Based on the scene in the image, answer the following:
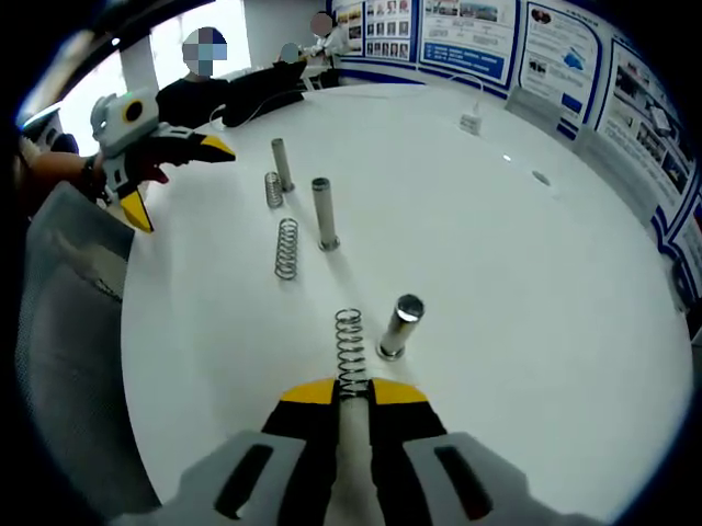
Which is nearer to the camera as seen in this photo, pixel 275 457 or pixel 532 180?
pixel 275 457

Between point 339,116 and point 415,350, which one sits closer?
point 415,350

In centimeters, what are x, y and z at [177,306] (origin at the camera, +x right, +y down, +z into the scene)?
(-14.6, 2.9, 14.7)

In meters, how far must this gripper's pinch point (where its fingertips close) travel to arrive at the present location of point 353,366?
0.008

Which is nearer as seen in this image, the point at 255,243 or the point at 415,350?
the point at 415,350

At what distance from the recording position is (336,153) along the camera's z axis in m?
0.273

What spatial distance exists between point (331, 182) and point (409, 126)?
9.11 inches

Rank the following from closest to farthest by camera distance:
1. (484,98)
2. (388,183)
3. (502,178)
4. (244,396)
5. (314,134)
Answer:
1. (244,396)
2. (388,183)
3. (502,178)
4. (314,134)
5. (484,98)

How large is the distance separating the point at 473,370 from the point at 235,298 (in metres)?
0.170

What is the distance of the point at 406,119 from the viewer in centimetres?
37.0

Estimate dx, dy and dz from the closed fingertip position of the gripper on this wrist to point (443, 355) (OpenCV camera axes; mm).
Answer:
(51, -9, 4)

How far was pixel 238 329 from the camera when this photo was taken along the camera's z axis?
0.139 meters

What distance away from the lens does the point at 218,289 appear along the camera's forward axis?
15.7 centimetres

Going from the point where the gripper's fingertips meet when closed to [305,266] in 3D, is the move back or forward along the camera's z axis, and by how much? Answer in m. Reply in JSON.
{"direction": "forward", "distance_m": 0.043}

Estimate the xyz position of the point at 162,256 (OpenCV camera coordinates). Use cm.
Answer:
(-19.9, -1.4, 17.8)

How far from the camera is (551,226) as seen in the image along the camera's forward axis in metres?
0.204

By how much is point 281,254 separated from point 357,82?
3999 millimetres

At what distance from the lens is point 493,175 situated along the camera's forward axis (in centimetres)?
25.7

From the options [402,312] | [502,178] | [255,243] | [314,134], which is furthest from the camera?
[314,134]

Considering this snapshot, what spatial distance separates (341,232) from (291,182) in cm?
8.7

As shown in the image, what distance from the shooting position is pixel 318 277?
16.3 cm

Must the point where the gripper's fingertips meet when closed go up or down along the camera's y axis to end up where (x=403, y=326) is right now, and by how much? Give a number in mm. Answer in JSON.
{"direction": "up", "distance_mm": 40}

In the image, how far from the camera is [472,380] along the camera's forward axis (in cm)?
11.8

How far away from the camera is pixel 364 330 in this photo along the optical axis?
14.0 cm

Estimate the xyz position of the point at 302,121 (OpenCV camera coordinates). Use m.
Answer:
(-0.102, -0.289, 0.370)

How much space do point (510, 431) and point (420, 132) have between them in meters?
0.412

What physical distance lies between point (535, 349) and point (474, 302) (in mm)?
64
